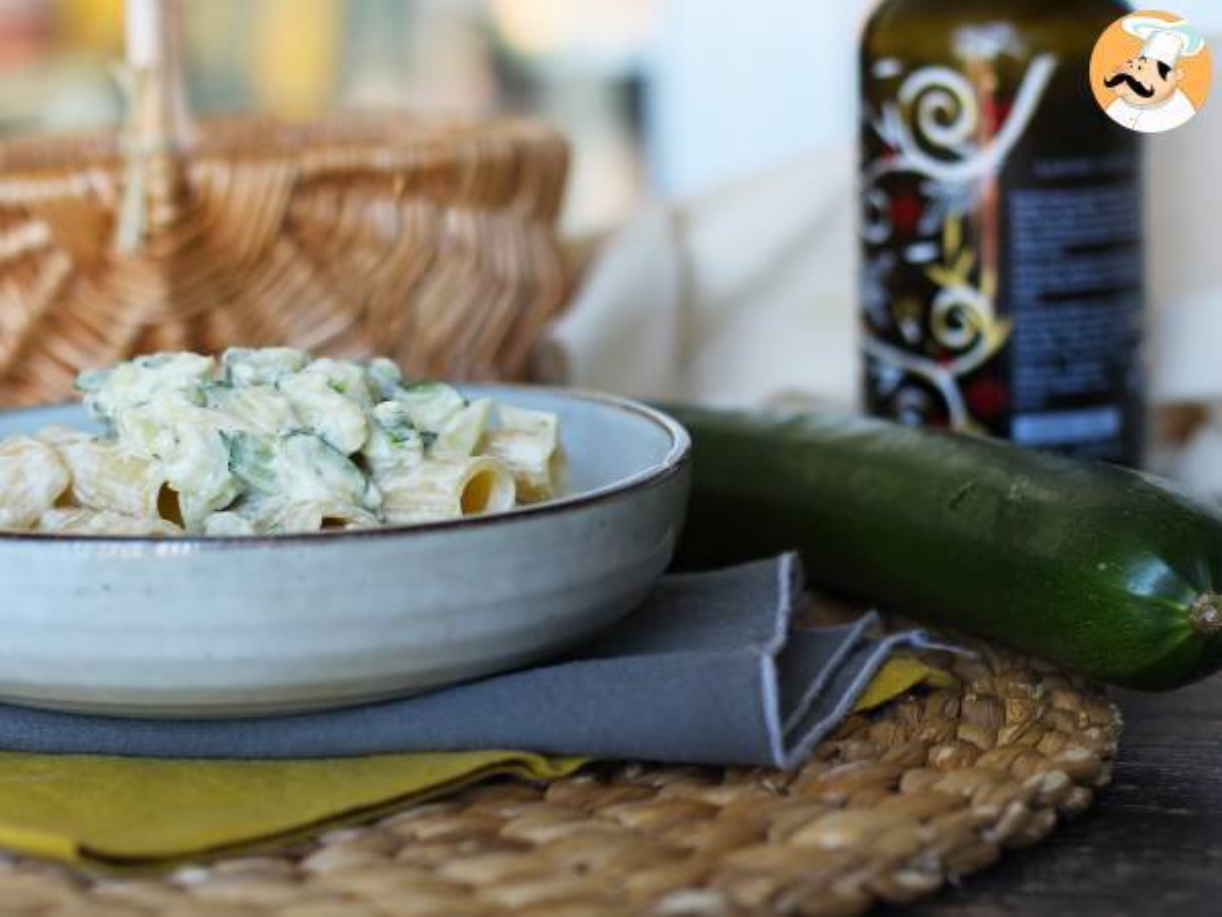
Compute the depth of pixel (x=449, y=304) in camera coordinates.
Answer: 1173 mm
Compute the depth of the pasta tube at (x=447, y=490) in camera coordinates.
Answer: 852 mm
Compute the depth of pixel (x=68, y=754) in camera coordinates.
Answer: 838 mm
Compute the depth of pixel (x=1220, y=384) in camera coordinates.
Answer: 1231 mm
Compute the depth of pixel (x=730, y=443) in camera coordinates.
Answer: 1028 mm
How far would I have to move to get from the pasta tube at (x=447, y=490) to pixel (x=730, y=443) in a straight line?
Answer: 198 mm
